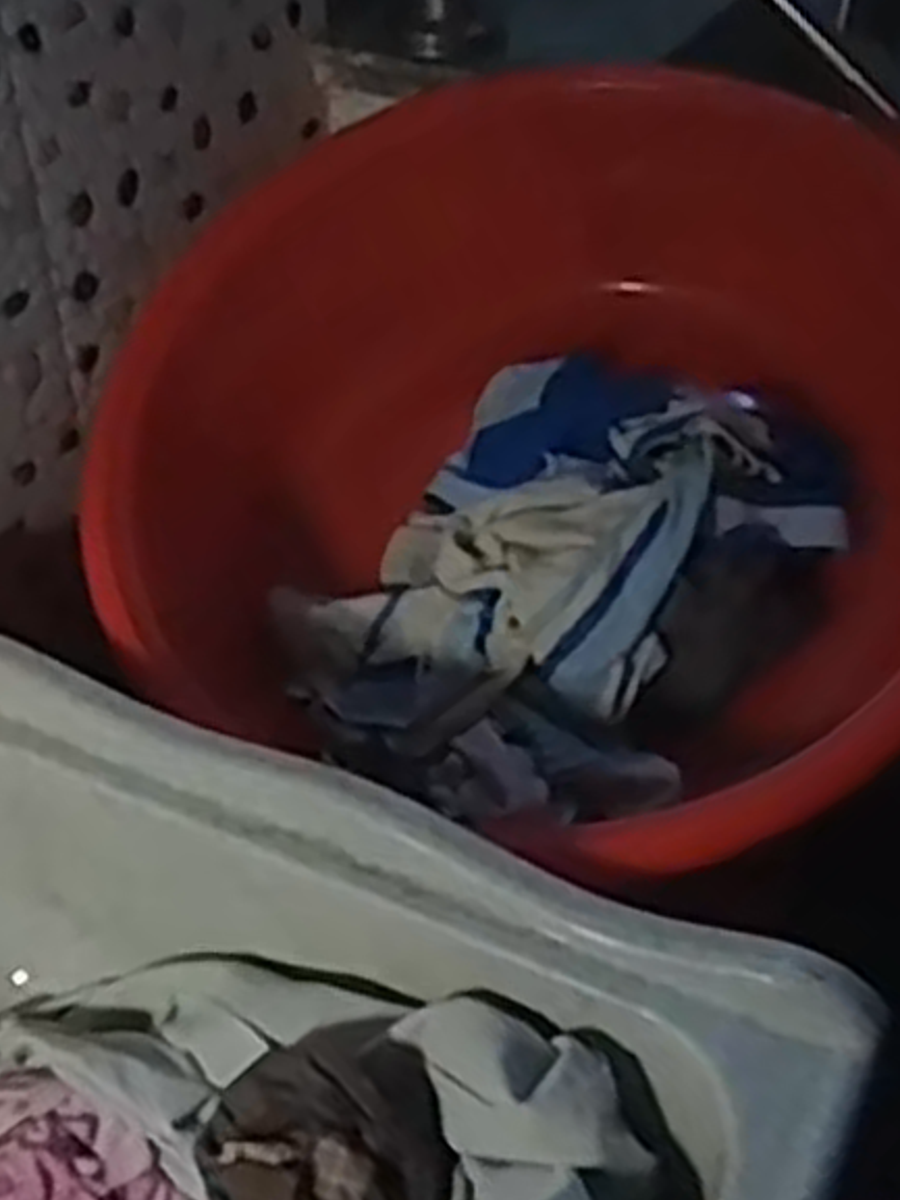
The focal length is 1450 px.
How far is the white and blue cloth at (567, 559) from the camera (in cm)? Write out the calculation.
Opposite edges: (339, 689), (737, 392)
True span ~ 30.2 cm
Apparent span = sqrt((737 - 339)**2 + (689 - 392)**2) = 497 px
Distance from the camera = focal length * true span / apparent span = 1450 * 30.2 / 497 = 88.1 cm
